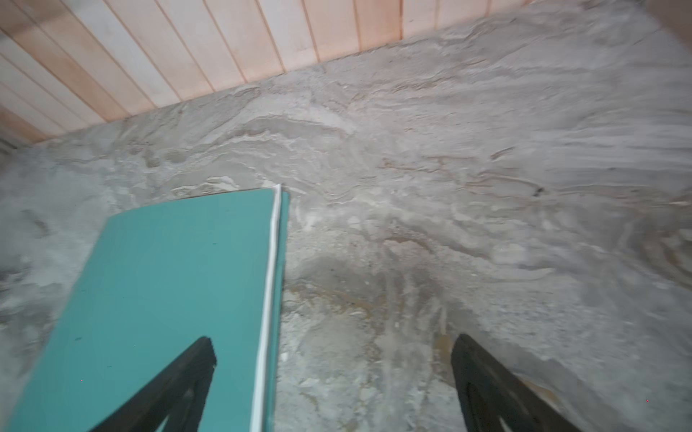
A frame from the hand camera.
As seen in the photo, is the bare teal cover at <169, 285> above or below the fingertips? Above.
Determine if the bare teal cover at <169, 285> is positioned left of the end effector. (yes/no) Yes.
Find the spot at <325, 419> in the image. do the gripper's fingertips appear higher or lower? Higher.
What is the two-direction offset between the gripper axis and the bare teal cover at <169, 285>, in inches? Left 6.5 inches and down 3.6 inches.
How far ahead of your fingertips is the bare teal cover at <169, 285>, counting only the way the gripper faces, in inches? 5.3 inches.
